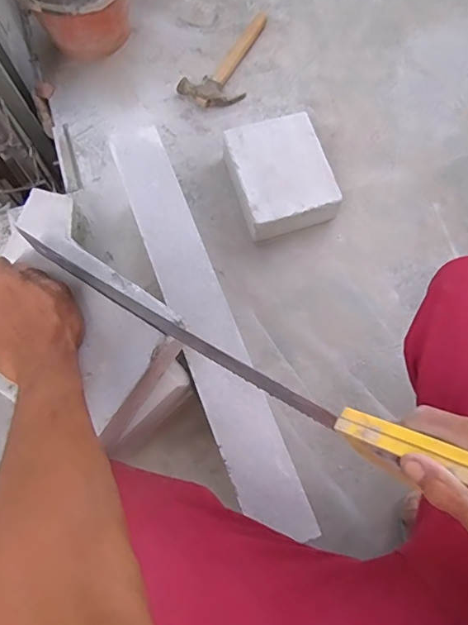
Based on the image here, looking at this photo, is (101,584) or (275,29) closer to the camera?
(101,584)

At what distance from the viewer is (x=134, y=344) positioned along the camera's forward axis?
481 millimetres

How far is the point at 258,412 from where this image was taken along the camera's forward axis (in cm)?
56.2

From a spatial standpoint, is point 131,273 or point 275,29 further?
point 275,29

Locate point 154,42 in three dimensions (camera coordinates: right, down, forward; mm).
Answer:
(-162, -551, 957)

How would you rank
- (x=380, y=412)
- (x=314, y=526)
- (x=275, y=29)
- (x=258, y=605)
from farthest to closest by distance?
(x=275, y=29) > (x=380, y=412) > (x=314, y=526) > (x=258, y=605)

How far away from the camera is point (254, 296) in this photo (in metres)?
0.801

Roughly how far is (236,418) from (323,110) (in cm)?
66.4

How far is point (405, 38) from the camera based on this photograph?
98.0 centimetres

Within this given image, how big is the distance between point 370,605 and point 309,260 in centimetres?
54.4

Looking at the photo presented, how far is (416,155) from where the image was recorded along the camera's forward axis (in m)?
0.890

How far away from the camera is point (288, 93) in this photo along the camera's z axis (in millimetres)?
936

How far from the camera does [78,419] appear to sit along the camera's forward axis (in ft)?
1.184

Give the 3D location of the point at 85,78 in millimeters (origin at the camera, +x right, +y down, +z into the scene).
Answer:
(-292, -458, 918)

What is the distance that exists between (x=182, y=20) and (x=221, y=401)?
0.828 m

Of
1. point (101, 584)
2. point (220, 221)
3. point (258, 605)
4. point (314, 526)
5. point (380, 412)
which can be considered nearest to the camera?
point (101, 584)

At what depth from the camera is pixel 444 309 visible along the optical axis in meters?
0.504

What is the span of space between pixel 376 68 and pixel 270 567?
3.093 ft

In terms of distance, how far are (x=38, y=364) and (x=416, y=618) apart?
38.8 cm

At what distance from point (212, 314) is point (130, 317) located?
140 mm

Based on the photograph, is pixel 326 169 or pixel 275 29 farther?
pixel 275 29

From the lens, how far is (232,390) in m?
0.567

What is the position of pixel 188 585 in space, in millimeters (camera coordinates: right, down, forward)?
(-39, 232, 402)
